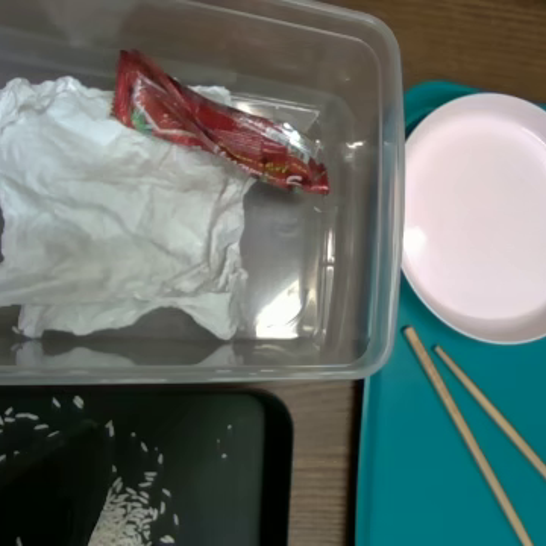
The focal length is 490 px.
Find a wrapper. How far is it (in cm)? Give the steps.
Position in the image: (217, 129)
Edge pixels: (117, 81), (329, 185)
Span in pixels = sqrt((329 - 117)**2 + (185 - 81)**2) = 236 px
Physical span ~ 13.2 cm
Distance = focal length * physical span / span in pixels = 490 * 13.2 / 236 = 27.4 cm
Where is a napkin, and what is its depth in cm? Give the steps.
Position in the image: (103, 228)
Edge pixels: (0, 207), (242, 209)
Span in pixels = sqrt((242 - 0)**2 + (209 - 207)**2) = 242 px
Physical span ~ 13.2 cm
Distance = focal length * physical span / span in pixels = 490 * 13.2 / 242 = 26.7 cm
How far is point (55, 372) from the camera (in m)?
0.232
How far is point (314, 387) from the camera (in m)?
0.335
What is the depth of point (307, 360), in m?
0.327
